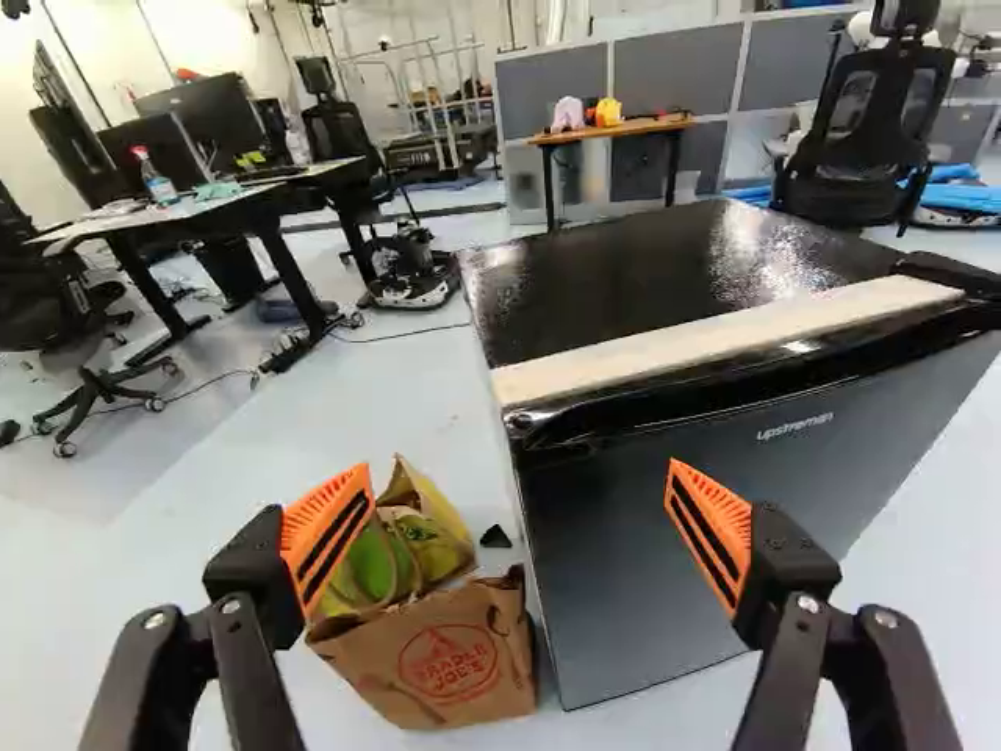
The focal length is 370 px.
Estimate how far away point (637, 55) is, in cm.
236.7
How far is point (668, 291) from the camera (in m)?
0.375
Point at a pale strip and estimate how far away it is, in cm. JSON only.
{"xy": [651, 352], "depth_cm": 29.3}
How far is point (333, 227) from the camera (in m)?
4.214
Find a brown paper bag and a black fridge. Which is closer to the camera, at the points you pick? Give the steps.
Brown paper bag: at (440, 661), depth ≈ 66.8 cm
Black fridge: at (815, 423), depth ≈ 30.9 cm
Comparison: 30.9 < 66.8
Closer: black fridge
